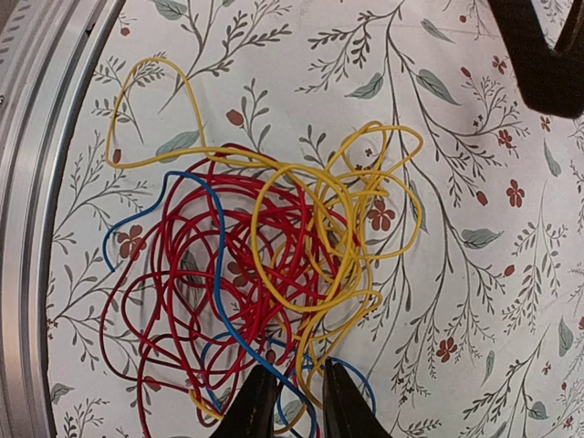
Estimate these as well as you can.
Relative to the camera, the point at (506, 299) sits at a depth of 16 cm.
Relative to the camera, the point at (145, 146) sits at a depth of 15 cm.
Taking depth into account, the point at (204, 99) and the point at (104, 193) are 8 cm apart.
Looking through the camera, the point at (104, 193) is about 15 cm away.
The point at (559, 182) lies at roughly 16 cm from the camera.
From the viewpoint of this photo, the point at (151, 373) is 15 cm away.
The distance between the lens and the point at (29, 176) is 15 cm.
